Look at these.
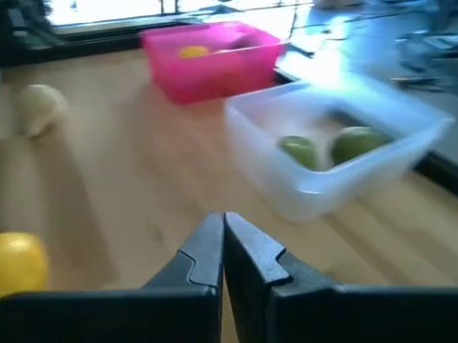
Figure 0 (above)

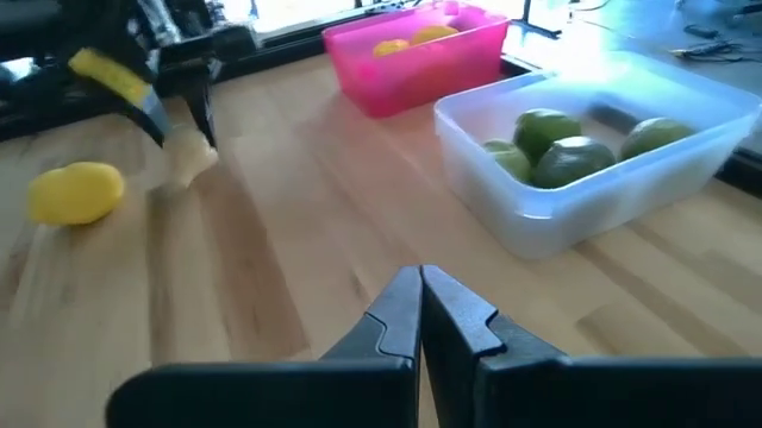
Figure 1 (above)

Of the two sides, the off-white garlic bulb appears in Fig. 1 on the left.
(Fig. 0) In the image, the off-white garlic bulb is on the left.
